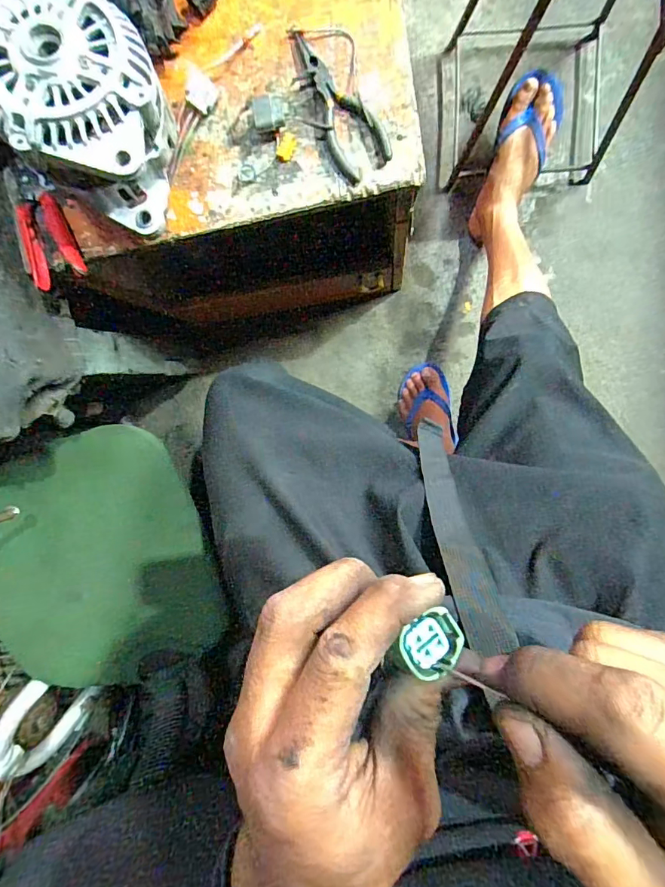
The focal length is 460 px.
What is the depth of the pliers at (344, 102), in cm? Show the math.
Edges: (303, 32), (383, 165)
Actual size across the line of sight ≈ 14.8 cm
Size in the image = √((383 - 303)² + (165 - 32)²) = 155 px
Distance = focal length × actual size / size in the image = 460 × 14.8 / 155 = 43.9 cm
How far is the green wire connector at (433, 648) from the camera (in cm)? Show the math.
Edges: (398, 667), (460, 628)
Actual size across the line of sight ≈ 2.8 cm
Size in the image = √((460 - 398)² + (667 - 628)²) = 73 px
Distance = focal length × actual size / size in the image = 460 × 2.8 / 73 = 17.6 cm
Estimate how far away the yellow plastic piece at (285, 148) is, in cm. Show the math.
Edges: (286, 131), (286, 162)
Actual size across the line of sight ≈ 3.1 cm
Size in the image = 162 - 131 = 31 px
Distance = focal length × actual size / size in the image = 460 × 3.1 / 31 = 46.0 cm
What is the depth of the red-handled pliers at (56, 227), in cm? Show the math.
Edges: (4, 170), (52, 282)
Actual size across the line of sight ≈ 12.9 cm
Size in the image = √((52 - 4)² + (282 - 170)²) = 122 px
Distance = focal length × actual size / size in the image = 460 × 12.9 / 122 = 48.6 cm
